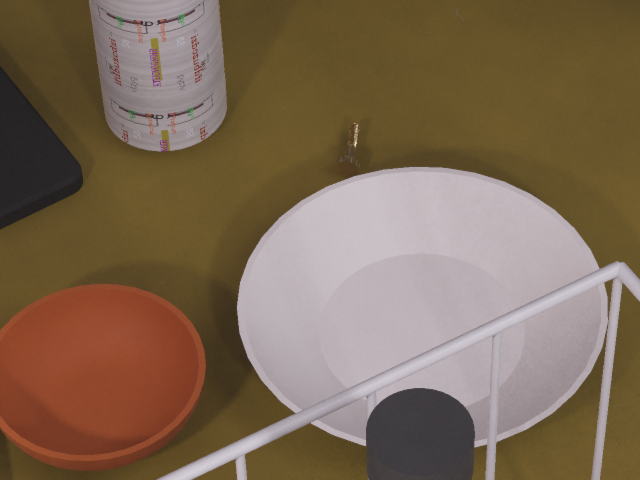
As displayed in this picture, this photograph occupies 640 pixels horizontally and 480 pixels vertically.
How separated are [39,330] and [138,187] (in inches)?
4.41

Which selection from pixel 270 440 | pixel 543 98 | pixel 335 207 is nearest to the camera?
pixel 270 440

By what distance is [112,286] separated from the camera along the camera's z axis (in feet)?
3.33

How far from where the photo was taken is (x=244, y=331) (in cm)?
100.3

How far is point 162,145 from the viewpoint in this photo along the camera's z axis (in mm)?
1099

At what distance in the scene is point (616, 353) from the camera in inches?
40.19

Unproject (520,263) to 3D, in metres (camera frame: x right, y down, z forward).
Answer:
(0.092, 0.011, 1.045)

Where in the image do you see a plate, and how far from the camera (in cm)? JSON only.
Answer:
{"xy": [417, 291], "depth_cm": 104.3}

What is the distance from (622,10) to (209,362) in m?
0.30

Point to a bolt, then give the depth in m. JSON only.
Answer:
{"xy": [348, 161], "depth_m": 1.087}

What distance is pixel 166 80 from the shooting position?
3.500 ft

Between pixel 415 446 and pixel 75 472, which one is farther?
pixel 75 472

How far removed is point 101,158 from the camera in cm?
110.9

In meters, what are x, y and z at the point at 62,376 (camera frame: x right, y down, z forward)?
(-0.115, 0.061, 1.016)

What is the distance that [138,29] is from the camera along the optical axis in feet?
3.42

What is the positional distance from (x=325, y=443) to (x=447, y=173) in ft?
0.49

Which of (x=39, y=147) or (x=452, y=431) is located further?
(x=39, y=147)

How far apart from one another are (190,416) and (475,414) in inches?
4.91

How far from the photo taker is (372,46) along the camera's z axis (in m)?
1.16
